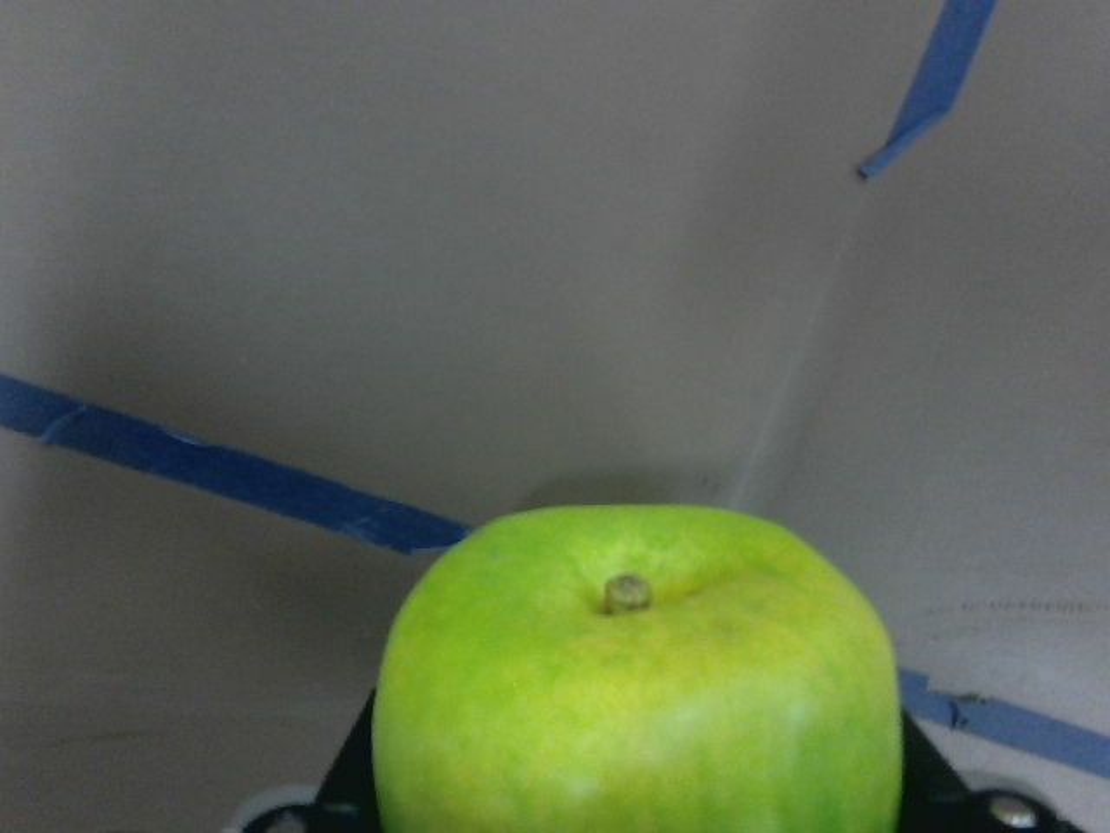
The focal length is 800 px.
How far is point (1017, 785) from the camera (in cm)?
18.1
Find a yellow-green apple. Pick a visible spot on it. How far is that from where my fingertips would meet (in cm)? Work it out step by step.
Where the fingertips would meet: pixel (622, 708), depth: about 16.0 cm
Yellow-green apple: pixel (602, 669), depth: about 11.0 cm
Forward = object depth - fingertip depth = 11.0 - 16.0 = -5.0 cm
Right of the fingertips: about -0.7 cm
Down from the fingertips: about -2.4 cm
Total distance = sqrt(forward^2 + right^2 + down^2) = sqrt((-5.0)^2 + (-0.7)^2 + (-2.4)^2) = 5.6 cm
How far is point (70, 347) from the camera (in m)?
0.155
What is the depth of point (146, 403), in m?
0.157
